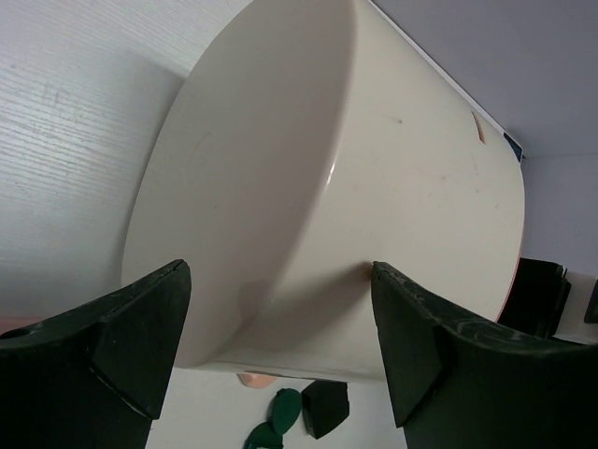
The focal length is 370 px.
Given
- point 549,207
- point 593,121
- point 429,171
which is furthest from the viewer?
point 549,207

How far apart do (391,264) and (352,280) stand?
0.022 meters

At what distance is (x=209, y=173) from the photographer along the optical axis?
0.188 meters

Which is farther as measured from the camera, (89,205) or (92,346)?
(89,205)

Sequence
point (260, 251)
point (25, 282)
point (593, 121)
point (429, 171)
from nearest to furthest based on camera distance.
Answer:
point (260, 251)
point (429, 171)
point (25, 282)
point (593, 121)

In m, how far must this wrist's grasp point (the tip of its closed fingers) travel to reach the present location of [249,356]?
0.038

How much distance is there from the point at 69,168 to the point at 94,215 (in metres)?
0.042

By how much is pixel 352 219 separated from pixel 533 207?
90.3 cm

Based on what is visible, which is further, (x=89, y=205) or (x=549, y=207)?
(x=549, y=207)

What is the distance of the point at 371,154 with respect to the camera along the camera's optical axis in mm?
138

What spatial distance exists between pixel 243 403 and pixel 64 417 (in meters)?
0.378

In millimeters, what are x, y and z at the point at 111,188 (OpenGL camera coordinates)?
(-154, 34, -312)

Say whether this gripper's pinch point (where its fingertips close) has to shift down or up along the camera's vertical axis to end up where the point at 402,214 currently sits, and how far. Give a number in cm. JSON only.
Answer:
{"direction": "up", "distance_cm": 2.2}

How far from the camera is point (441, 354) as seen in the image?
78 millimetres

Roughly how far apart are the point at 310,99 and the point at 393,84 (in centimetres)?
3.6

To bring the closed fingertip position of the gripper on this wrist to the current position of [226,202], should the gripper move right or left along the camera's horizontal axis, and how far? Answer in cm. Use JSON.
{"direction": "left", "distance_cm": 2.4}

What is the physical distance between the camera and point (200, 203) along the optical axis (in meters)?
0.186

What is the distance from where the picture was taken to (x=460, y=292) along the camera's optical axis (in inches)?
7.41

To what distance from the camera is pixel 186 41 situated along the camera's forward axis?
342 millimetres

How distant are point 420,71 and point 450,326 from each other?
0.134 meters

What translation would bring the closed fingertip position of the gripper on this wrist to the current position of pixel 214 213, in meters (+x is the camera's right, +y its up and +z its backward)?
(-0.031, 0.023, -0.023)

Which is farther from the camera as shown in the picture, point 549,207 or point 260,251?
point 549,207

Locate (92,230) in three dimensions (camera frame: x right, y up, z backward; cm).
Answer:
(-16.8, -0.2, -30.5)

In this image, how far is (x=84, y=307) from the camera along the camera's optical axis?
0.095 m

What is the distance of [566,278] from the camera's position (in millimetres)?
331

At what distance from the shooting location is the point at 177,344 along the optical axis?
133 mm

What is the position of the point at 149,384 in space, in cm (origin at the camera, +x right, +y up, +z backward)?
(-4.2, -4.6, -10.8)
